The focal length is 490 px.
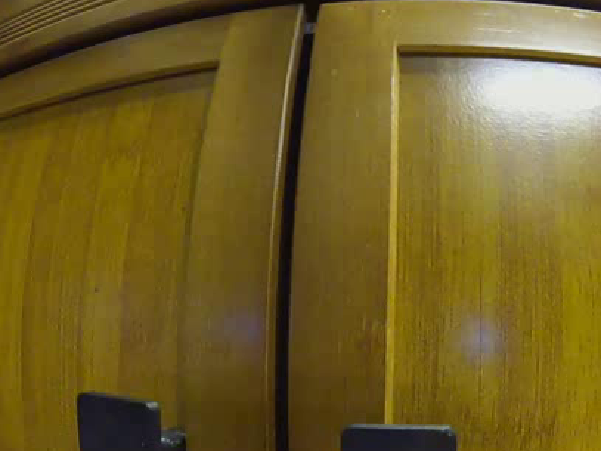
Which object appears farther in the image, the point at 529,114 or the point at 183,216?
the point at 183,216

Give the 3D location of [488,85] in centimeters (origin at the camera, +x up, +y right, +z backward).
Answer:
(6.0, 6.4, -15.4)

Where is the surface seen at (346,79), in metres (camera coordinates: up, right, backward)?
(0.062, 0.015, -0.167)

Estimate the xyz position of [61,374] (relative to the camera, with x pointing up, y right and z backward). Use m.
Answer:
(-0.063, -0.102, -0.169)

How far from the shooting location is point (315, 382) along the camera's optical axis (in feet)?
0.46

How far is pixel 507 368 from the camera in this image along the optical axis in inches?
4.97

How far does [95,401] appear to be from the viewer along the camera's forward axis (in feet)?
0.40

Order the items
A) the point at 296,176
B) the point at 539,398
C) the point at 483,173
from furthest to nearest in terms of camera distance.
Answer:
the point at 296,176 → the point at 483,173 → the point at 539,398

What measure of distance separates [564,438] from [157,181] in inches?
7.02

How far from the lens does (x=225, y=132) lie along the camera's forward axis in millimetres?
177

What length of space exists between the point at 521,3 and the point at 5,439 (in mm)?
310

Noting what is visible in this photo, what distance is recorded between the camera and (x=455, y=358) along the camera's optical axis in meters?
0.13

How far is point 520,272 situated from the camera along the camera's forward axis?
13.3cm

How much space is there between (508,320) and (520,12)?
13.9cm

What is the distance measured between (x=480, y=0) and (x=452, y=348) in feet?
0.51

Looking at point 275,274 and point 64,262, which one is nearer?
point 275,274

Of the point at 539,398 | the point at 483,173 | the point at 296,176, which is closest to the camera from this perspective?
the point at 539,398

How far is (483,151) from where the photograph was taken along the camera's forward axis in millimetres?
148

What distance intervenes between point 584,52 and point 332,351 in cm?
15.7

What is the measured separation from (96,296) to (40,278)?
35 millimetres

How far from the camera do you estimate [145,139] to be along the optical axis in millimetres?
188

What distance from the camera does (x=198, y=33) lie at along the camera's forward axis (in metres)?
0.20
